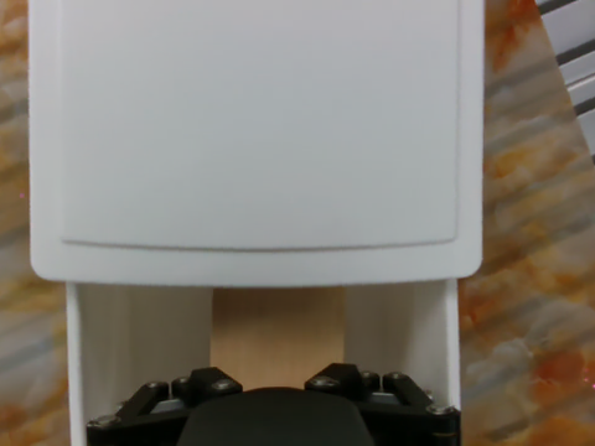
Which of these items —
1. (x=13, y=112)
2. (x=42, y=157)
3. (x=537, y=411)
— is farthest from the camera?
(x=537, y=411)

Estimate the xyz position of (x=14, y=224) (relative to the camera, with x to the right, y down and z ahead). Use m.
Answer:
(-0.199, 0.001, 0.388)

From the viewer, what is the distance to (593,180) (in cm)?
43.4

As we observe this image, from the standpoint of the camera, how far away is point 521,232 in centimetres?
42.7

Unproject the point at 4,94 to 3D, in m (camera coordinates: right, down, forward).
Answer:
(-0.205, -0.090, 0.387)

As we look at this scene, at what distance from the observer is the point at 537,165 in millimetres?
429

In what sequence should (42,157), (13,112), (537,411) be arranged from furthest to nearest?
(537,411)
(13,112)
(42,157)

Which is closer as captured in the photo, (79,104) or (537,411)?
(79,104)

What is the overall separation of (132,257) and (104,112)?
5.3 cm

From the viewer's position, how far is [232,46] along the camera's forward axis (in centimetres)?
20.6

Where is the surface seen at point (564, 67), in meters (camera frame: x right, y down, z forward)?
(0.201, -0.117, 0.432)

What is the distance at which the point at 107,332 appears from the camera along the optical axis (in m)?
0.25

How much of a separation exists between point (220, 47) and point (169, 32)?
0.062 feet

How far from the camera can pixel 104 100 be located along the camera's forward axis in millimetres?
201

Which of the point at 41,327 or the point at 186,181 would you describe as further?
the point at 41,327

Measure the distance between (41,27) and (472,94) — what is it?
161mm

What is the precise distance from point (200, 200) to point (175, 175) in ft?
0.04

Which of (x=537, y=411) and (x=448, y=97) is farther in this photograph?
(x=537, y=411)

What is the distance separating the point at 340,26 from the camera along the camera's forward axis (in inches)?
8.28

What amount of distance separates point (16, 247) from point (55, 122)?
22.6cm

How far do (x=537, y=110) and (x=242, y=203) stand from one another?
1.010ft

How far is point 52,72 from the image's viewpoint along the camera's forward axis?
0.20 metres

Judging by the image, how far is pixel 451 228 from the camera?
215 millimetres
